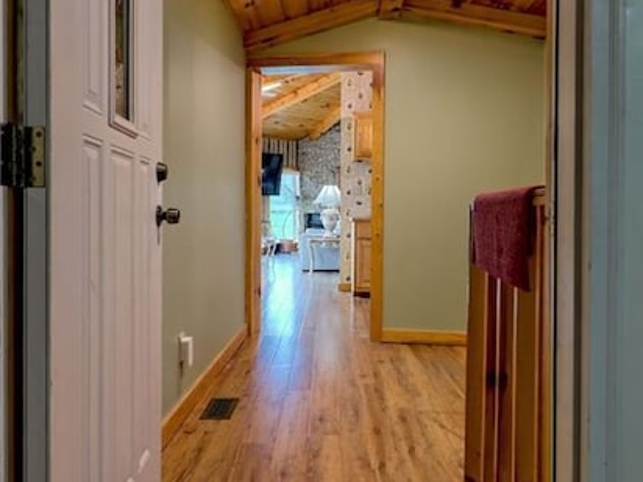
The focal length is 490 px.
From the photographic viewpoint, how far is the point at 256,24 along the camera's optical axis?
3348 millimetres

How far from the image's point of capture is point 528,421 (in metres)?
0.94

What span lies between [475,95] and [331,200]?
6.23 meters

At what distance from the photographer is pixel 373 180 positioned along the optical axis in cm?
349

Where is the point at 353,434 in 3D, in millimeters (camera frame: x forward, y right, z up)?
(2060, 138, -804)

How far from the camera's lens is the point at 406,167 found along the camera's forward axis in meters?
3.47

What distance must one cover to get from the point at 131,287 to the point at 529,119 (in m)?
3.03

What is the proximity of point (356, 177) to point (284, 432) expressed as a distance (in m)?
4.01

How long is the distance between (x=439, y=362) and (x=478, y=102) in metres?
1.84

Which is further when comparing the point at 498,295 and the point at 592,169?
the point at 498,295

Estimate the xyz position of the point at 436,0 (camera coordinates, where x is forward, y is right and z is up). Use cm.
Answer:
(328, 81, 168)

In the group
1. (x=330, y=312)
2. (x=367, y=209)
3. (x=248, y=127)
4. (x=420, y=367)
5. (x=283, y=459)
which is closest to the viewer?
(x=283, y=459)

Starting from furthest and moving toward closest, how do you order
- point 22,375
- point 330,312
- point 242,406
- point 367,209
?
point 367,209 > point 330,312 > point 242,406 > point 22,375

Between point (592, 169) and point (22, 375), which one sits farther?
point (22, 375)

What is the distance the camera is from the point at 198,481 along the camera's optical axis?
5.66ft

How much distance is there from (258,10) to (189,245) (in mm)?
1749

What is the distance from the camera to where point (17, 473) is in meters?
0.89

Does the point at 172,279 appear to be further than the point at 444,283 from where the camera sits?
No

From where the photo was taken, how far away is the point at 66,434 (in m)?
0.96

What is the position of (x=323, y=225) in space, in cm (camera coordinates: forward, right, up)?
(979, 7, 33)

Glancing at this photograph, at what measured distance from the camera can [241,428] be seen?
6.98 ft

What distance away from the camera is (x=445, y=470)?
178cm

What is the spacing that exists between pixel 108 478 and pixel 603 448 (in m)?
1.05
